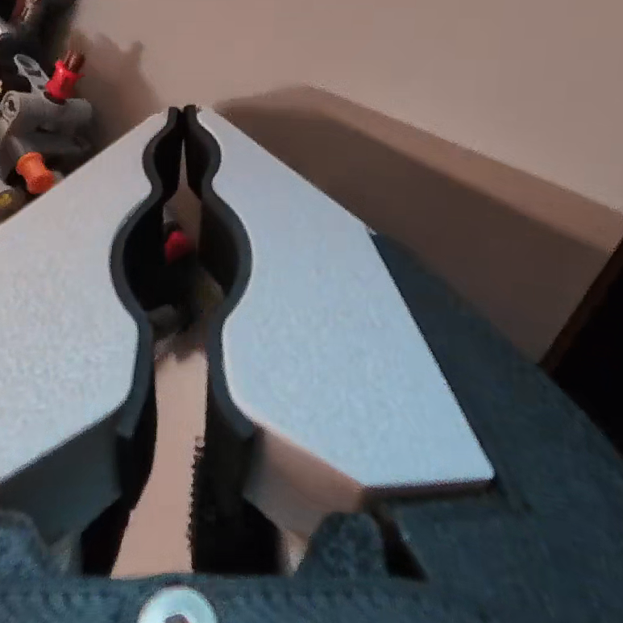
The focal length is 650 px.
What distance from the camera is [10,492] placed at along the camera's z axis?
0.06 m

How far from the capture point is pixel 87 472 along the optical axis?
72 mm

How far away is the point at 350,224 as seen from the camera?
10.0cm

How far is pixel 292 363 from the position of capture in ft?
0.26

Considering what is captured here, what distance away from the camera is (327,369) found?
0.08 metres

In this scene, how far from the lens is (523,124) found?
0.12 metres

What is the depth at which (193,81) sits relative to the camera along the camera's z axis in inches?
5.89

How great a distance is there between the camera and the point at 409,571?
0.07m

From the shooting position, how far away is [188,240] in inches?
6.10

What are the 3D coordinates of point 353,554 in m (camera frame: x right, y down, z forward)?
(0.003, 0.020, 0.064)
